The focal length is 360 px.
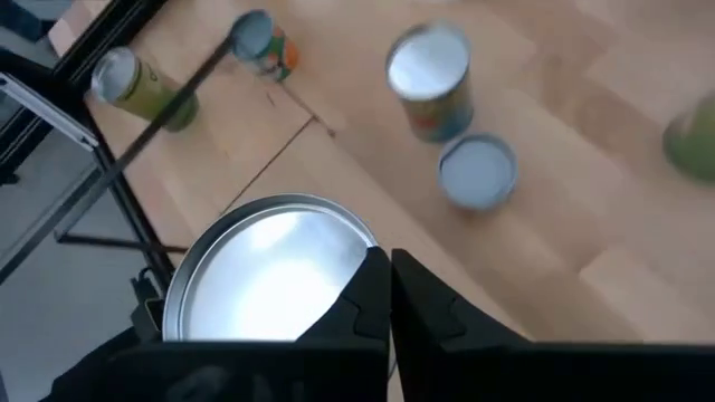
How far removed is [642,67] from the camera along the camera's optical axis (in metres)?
0.317

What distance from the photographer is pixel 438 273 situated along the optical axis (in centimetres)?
29.9

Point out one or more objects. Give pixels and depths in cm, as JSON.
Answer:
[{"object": "small cylindrical tin", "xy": [477, 174], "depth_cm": 29.7}]

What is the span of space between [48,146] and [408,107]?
0.640 m

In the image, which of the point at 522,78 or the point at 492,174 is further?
the point at 522,78

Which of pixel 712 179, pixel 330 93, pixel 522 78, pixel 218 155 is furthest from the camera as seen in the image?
pixel 218 155

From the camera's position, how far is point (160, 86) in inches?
17.36

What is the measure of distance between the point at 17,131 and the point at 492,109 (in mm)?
760

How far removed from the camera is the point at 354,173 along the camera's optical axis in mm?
345

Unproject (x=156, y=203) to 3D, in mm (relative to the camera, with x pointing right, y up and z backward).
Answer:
(-271, -5, -489)

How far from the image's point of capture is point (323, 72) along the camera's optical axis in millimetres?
437

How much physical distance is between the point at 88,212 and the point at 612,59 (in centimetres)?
68.1

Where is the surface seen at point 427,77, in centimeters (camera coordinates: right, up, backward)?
(5.6, 9.7, -28.5)

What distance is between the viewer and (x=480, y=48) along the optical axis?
374mm

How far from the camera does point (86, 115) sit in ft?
1.892

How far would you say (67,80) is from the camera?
58.1 cm

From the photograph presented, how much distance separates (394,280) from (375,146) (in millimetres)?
320

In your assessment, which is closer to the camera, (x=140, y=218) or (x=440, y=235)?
(x=440, y=235)
